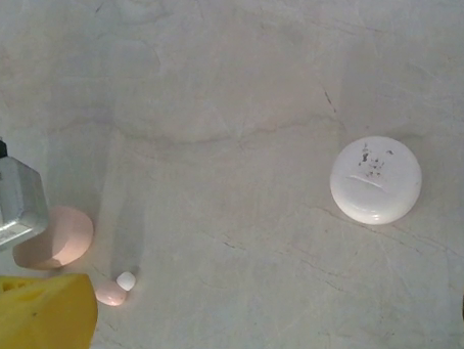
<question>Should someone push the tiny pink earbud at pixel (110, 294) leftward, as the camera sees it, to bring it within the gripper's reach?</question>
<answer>No.</answer>
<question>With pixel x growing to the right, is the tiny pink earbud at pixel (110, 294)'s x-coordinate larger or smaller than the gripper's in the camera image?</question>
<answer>Smaller.</answer>
